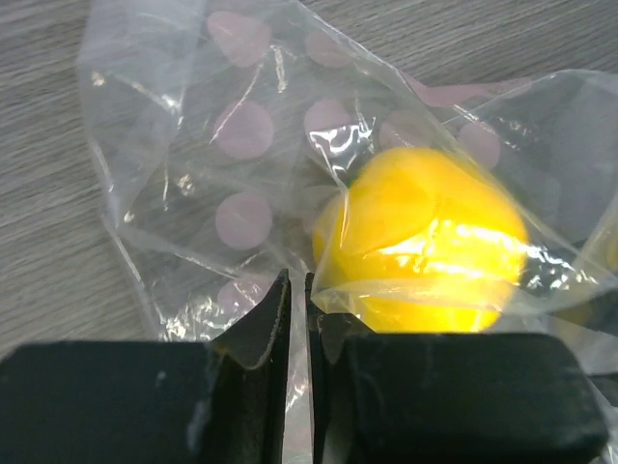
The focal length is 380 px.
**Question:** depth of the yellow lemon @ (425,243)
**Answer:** About 13.4 cm.

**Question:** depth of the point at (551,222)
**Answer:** About 21.8 cm.

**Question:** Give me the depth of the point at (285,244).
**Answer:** About 17.9 cm.

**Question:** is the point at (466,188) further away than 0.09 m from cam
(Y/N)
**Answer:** Y.

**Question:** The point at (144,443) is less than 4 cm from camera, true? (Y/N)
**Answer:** Y.

